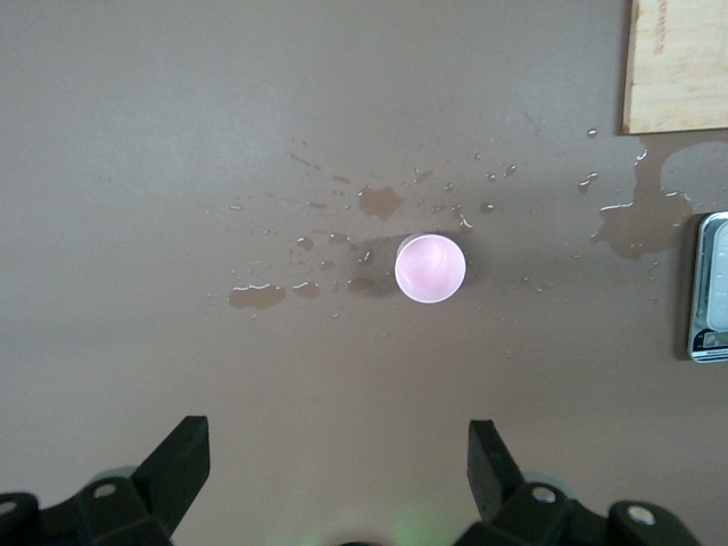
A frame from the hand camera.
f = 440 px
[request] To get the pink cup straight ahead of the gripper, up or down in its camera view?
[A] down
[B] up
[reply] [B] up
[request] The pink cup sits on which side of the fingers, left or right?
[A] left
[B] right
[reply] [B] right
[request] After a 70 centimeters push forward along its pointing axis, is the end effector still shy of the pink cup?
[A] No
[B] Yes
[reply] [A] No
